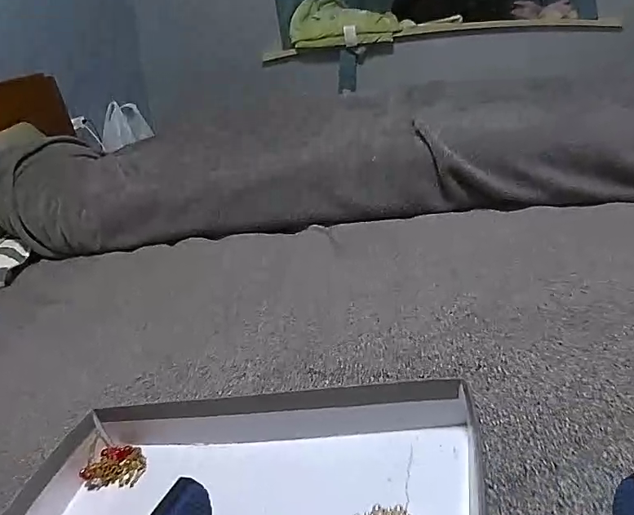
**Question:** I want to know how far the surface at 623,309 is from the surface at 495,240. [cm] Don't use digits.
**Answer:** twenty-two centimetres

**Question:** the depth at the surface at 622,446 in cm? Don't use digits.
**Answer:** twenty-three centimetres

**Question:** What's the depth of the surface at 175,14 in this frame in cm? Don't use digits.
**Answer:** two hundred twenty-six centimetres

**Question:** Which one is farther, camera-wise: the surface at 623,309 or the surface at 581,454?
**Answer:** the surface at 623,309

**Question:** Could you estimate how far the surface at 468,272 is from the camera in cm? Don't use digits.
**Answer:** fifty centimetres

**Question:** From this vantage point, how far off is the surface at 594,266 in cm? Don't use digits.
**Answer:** forty-five centimetres

